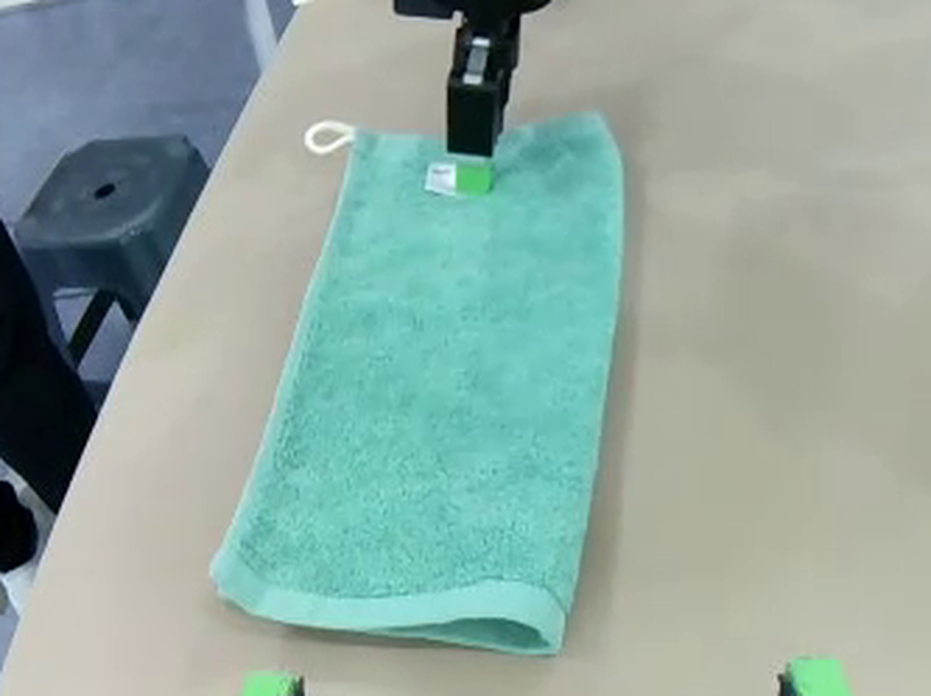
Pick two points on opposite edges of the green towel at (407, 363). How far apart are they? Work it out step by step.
True size ≈ 16.9 cm
Edges: (295, 346), (604, 394)
Size in pixels = √((604 - 295)² + (394 - 346)²) = 313 px
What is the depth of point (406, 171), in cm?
63.7
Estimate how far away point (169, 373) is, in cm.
54.6
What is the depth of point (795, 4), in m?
0.75
